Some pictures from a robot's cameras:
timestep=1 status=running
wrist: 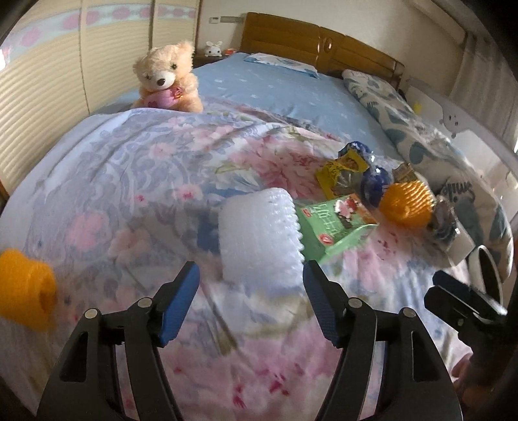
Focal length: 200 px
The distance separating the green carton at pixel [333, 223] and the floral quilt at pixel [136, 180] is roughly 224 millimetres.
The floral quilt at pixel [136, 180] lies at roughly 212 millimetres from the camera.
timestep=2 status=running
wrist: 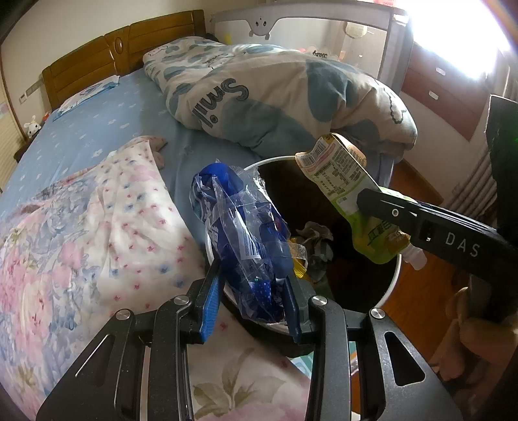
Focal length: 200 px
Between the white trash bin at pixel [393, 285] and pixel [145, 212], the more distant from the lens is pixel [145, 212].
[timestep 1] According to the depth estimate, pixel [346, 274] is 171 millimetres from the camera.
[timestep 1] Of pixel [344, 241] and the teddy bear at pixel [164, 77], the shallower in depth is pixel [344, 241].
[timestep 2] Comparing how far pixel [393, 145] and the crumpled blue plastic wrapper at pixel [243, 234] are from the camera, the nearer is the crumpled blue plastic wrapper at pixel [243, 234].
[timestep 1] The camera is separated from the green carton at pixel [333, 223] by 175 millimetres.
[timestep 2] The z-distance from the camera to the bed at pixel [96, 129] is 593 millimetres.
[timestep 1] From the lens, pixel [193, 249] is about 169 millimetres away.
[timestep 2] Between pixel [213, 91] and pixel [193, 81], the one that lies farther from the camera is pixel [193, 81].
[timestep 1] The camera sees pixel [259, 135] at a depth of 313 millimetres.
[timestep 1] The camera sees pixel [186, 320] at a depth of 128 millimetres.
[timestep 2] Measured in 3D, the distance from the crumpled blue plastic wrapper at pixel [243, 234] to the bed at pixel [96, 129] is 869 millimetres.
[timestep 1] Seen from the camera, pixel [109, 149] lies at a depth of 247 millimetres.
